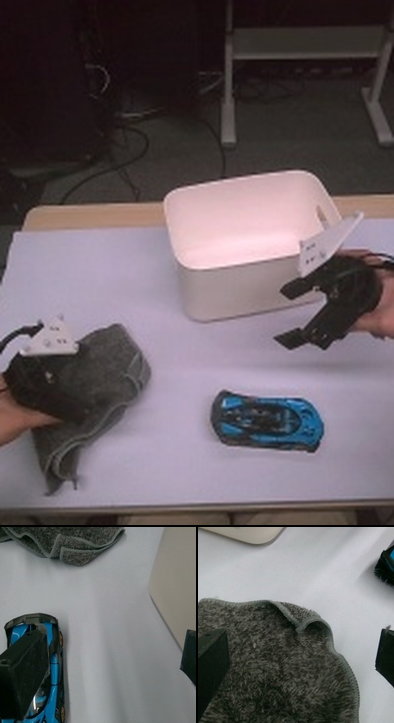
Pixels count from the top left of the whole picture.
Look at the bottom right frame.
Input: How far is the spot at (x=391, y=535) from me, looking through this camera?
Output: Roughly 274 mm from the viewpoint.
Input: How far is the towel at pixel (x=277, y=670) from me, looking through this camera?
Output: Roughly 130 mm from the viewpoint.
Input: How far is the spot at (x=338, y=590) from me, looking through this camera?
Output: Roughly 219 mm from the viewpoint.
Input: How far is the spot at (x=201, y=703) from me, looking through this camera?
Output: Roughly 67 mm from the viewpoint.
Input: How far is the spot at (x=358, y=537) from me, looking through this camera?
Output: Roughly 270 mm from the viewpoint.
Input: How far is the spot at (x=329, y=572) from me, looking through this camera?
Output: Roughly 233 mm from the viewpoint.
